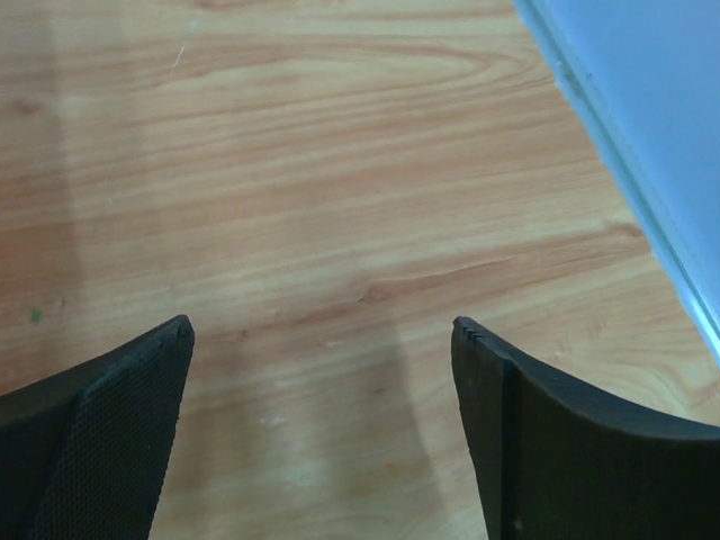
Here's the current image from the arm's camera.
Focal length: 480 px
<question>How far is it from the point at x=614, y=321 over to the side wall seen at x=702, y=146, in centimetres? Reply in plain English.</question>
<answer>Measured point to point, the point at x=614, y=321 and the side wall seen at x=702, y=146 are 14.8 cm apart.</answer>
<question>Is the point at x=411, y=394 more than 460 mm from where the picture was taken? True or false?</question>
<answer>false</answer>
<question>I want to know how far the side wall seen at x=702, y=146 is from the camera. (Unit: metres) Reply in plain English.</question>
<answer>The depth of the side wall seen at x=702, y=146 is 0.291 m.</answer>
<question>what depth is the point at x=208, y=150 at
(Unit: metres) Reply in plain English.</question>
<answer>Looking through the camera, the point at x=208, y=150 is about 0.202 m away.</answer>
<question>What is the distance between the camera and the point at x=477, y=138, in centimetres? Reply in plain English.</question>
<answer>The point at x=477, y=138 lies at roughly 24.2 cm from the camera.</answer>
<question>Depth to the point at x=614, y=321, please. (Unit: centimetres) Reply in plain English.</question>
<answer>The point at x=614, y=321 sits 22.1 cm from the camera.</answer>
